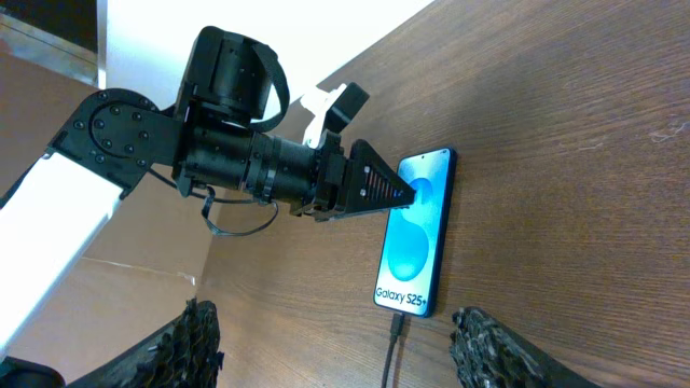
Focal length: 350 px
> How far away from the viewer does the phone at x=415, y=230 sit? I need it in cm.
33.5
